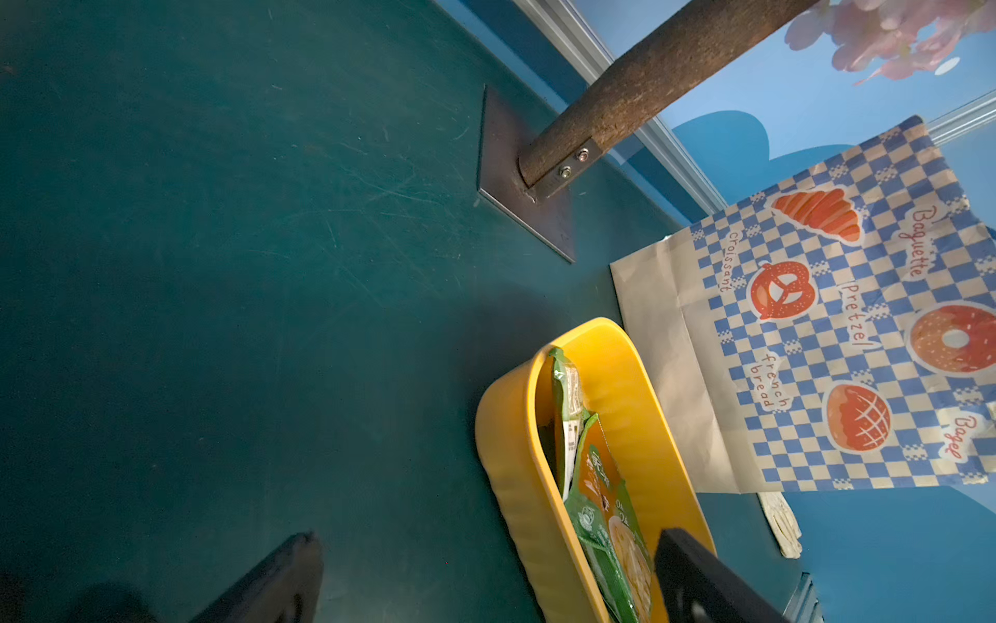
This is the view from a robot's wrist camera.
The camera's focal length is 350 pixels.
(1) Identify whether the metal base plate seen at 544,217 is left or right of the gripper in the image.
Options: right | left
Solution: right
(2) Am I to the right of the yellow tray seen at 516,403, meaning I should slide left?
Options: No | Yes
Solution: No
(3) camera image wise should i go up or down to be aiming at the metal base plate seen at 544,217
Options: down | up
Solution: up
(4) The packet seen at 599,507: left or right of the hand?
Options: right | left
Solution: right
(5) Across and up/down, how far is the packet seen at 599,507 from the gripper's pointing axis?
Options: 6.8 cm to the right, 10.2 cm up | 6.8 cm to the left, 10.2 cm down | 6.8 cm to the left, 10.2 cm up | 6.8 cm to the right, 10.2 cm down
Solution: 6.8 cm to the right, 10.2 cm down
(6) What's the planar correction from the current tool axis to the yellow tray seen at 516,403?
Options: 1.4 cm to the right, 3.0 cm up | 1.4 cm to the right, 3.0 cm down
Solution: 1.4 cm to the right, 3.0 cm down
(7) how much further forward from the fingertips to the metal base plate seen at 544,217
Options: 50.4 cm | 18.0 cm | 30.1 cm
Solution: 30.1 cm
